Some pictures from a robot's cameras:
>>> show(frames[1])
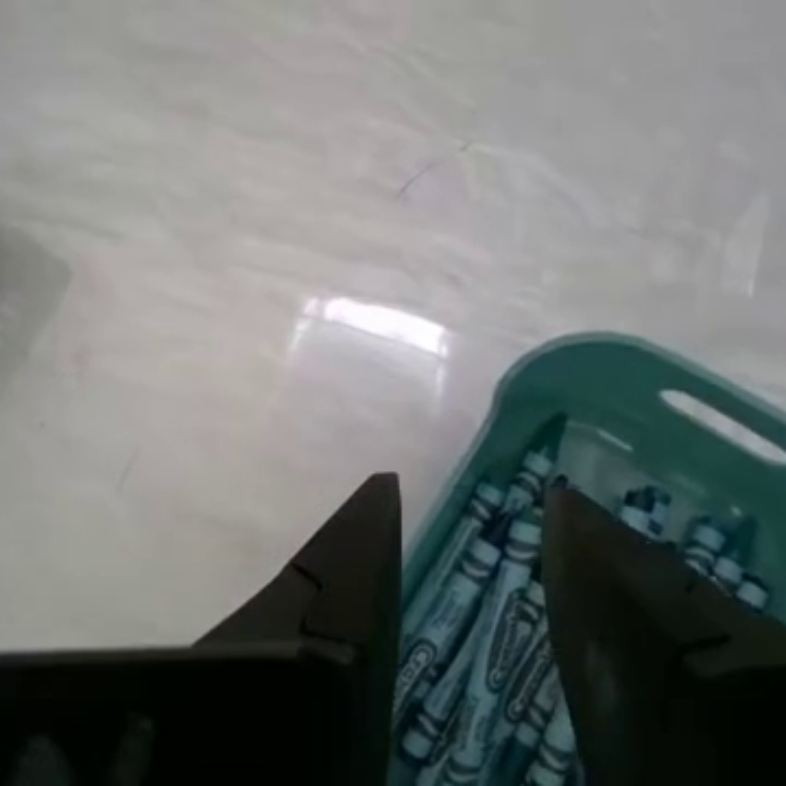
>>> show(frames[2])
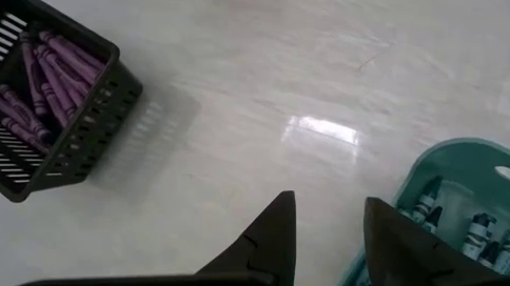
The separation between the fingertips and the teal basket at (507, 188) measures 5 in.
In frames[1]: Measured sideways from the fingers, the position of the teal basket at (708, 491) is 3 in to the right.
